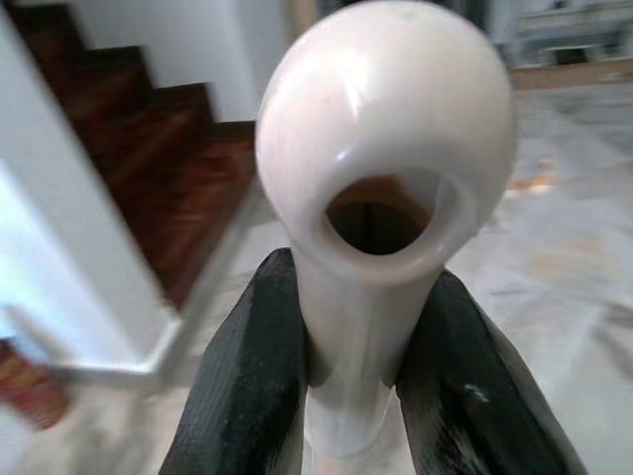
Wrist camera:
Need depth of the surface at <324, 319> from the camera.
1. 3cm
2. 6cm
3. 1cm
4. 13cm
2
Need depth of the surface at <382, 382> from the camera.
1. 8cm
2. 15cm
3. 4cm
1
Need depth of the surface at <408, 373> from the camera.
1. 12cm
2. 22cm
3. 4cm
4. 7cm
4
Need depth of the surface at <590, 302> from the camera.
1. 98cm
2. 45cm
1
